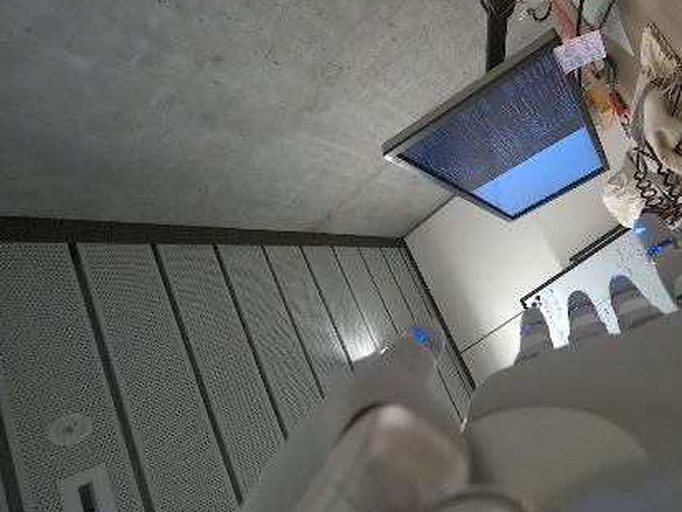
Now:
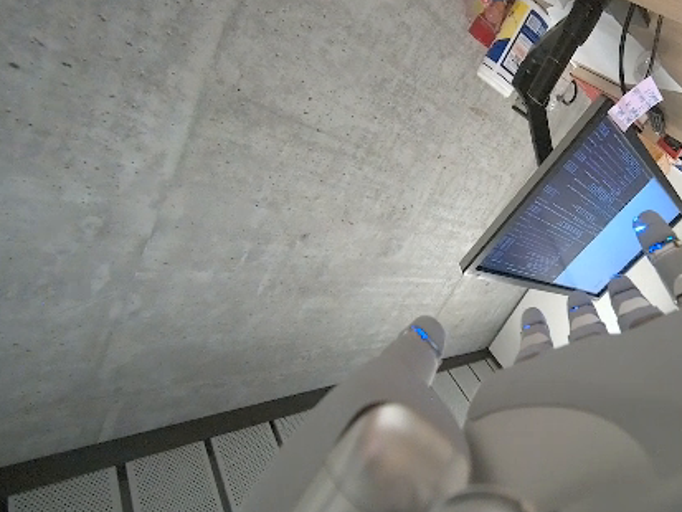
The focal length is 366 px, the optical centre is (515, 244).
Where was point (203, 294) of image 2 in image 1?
[79, 84]
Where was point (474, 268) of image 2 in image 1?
[395, 154]
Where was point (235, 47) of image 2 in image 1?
out of view
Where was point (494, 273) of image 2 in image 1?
[415, 166]
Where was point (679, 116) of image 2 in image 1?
[626, 75]
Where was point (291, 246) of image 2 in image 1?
[199, 65]
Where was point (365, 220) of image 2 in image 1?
[294, 65]
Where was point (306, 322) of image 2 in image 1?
[207, 155]
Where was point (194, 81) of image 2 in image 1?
out of view
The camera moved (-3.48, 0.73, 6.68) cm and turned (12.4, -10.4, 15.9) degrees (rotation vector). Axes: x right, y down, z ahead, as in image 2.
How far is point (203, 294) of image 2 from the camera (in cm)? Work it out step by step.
Same point in image 1: (79, 84)
Lens distortion: small, but non-square pixels can throw off triangulation
Depth by eye ≈ 102.4 cm
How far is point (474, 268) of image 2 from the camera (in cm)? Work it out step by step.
Same point in image 1: (395, 154)
Lens distortion: small, but non-square pixels can throw off triangulation
Depth by eye ≈ 67.2 cm
